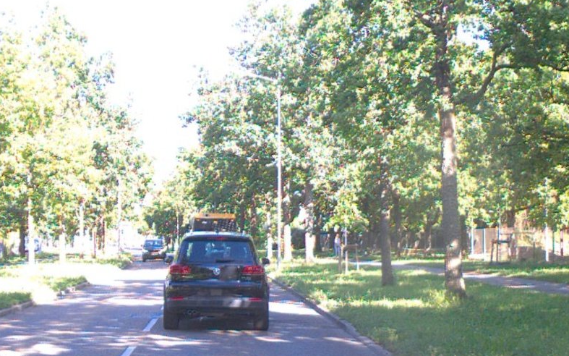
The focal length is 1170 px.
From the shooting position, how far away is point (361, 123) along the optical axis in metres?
32.4

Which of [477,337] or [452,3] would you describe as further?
[452,3]

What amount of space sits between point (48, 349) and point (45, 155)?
2184 cm

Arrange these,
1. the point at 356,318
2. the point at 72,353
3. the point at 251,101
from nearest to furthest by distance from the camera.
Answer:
the point at 72,353 < the point at 356,318 < the point at 251,101

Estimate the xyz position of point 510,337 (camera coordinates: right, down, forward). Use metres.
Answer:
(3.15, 2.11, 16.19)

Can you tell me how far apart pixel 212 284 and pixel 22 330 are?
13.0 feet

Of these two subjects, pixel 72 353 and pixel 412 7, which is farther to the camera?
pixel 412 7

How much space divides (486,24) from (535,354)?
966cm

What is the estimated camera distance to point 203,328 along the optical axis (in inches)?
783

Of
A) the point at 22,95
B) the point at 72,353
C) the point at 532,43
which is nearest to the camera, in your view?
the point at 72,353

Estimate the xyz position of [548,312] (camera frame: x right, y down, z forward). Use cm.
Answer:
(466, 226, 2057)

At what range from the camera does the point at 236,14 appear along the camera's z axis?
56670mm

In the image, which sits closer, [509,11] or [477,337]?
[477,337]

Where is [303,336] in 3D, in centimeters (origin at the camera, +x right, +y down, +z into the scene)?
(31, 245, 1896)

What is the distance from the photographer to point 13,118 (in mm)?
36654

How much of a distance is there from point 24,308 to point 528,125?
20.0 metres

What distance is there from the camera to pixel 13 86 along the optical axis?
125ft

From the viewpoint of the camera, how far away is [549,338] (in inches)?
654

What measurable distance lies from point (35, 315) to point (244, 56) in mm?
34385

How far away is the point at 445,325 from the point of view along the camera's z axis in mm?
18732

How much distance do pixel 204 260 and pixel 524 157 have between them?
86.2 feet

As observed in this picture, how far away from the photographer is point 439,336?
1599cm

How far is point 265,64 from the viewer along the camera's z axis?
57452 mm
